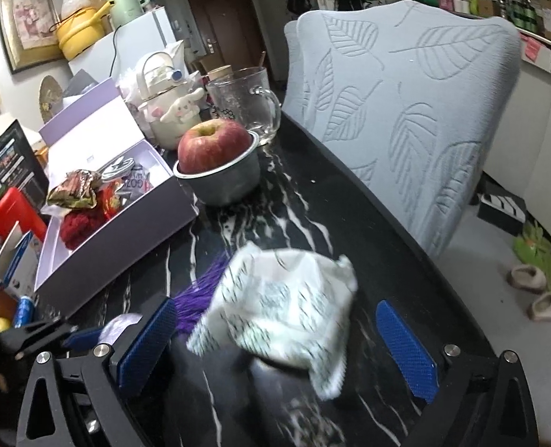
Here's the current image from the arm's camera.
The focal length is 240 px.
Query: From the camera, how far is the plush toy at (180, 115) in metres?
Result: 0.364 m
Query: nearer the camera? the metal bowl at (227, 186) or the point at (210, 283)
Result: The point at (210, 283)
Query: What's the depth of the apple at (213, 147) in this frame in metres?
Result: 0.209 m
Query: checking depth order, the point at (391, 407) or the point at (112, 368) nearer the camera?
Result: The point at (112, 368)
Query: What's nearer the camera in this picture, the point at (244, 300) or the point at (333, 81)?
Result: The point at (244, 300)
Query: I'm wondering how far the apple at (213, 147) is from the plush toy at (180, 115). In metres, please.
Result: 0.221 m
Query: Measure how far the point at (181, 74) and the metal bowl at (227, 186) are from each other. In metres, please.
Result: 0.282 m
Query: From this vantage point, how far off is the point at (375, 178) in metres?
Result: 0.350 m
